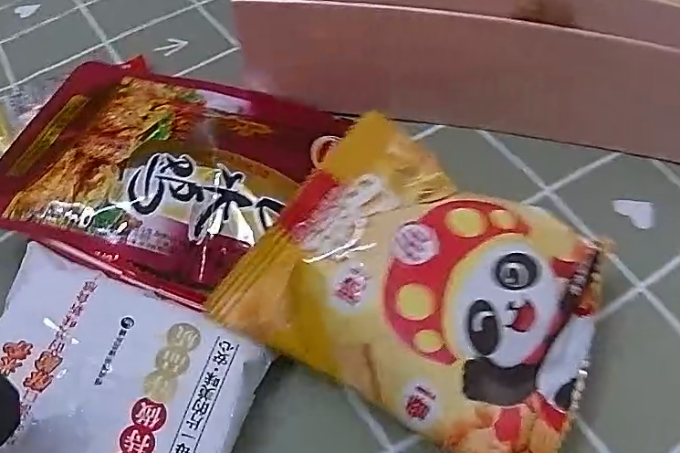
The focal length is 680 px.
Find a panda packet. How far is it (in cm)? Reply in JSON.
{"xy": [456, 308], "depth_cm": 17.1}
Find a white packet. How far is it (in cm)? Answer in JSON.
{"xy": [127, 378], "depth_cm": 18.0}
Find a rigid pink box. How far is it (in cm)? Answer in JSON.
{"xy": [629, 73], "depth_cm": 20.4}
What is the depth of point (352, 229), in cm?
18.7
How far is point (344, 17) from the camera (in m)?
0.216
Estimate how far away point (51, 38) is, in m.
0.312
